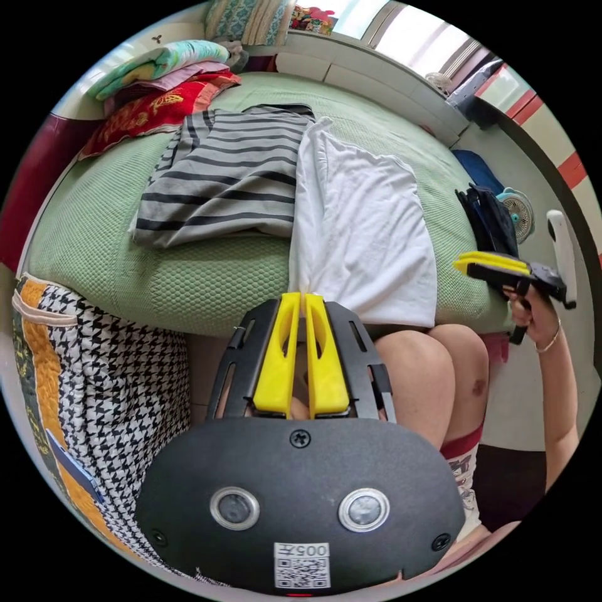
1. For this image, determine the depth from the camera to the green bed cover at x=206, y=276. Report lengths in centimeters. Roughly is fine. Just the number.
20
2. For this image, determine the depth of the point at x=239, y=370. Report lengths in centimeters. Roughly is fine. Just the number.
7
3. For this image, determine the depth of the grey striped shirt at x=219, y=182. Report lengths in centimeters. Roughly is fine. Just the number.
18
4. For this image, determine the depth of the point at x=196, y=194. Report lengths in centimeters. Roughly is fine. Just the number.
17
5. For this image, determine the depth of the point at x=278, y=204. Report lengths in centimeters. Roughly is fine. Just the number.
21
